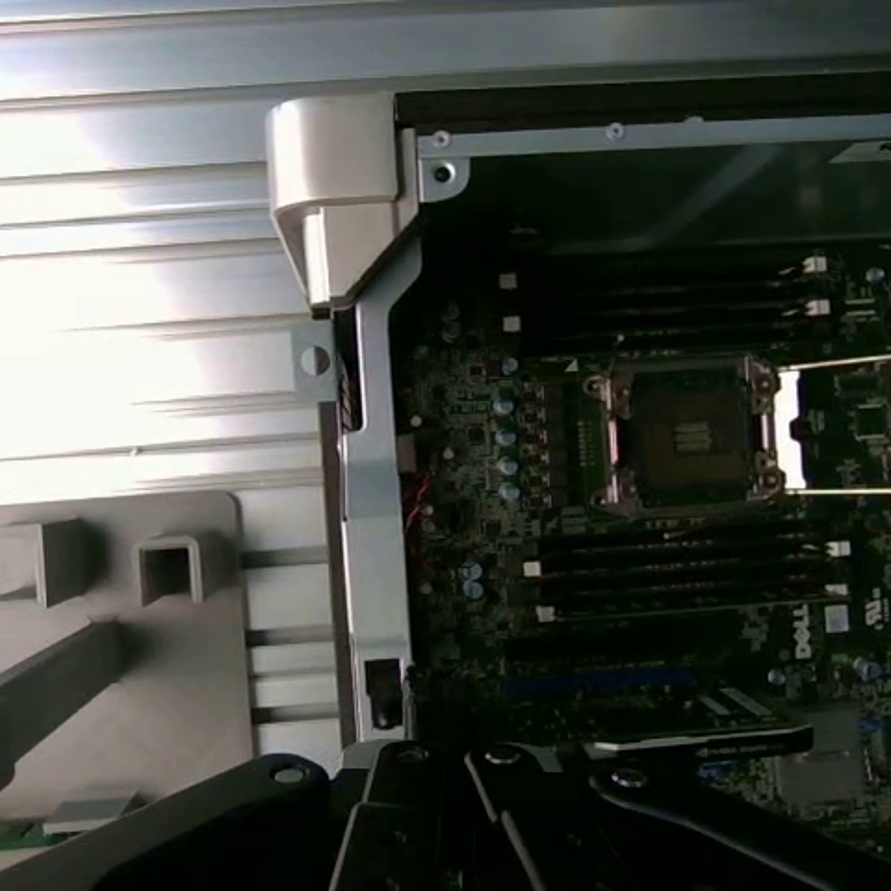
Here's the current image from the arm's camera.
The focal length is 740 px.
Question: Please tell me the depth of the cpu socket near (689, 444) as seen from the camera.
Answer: 36 centimeters.

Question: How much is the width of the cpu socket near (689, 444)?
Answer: 8 centimeters.

